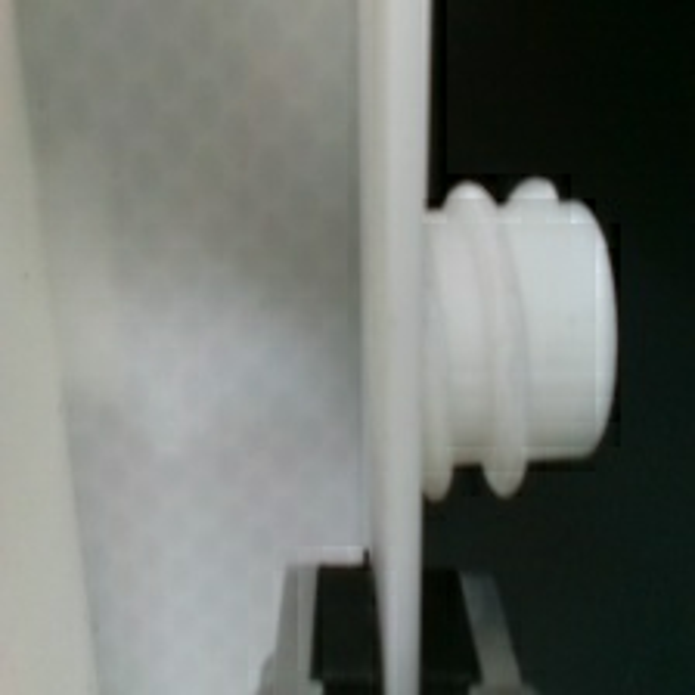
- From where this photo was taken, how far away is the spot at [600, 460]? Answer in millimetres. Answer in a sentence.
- The camera sees the spot at [600, 460] at a depth of 114mm.
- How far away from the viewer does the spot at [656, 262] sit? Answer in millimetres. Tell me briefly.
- The depth of the spot at [656, 262] is 107mm.
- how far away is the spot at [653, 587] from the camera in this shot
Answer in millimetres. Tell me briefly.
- The camera depth at the spot at [653, 587] is 121mm.
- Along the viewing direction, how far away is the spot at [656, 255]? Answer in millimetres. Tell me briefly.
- Measured from the camera, the spot at [656, 255] is 106mm away.
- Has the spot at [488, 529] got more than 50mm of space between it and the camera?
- Yep.
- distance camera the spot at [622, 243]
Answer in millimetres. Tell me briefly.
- The spot at [622, 243] lies at roughly 106mm from the camera.
